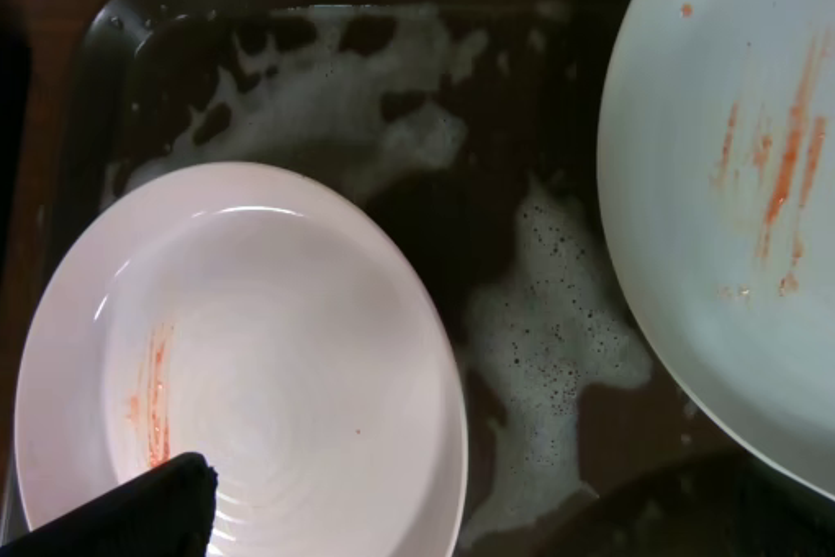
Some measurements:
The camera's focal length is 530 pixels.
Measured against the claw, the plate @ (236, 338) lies left.
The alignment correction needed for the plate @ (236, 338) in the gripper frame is 9 cm to the left and 3 cm down.
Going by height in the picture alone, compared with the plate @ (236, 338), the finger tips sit lower.
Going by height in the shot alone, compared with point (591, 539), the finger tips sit higher.
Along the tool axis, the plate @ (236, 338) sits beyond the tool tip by 10 cm.
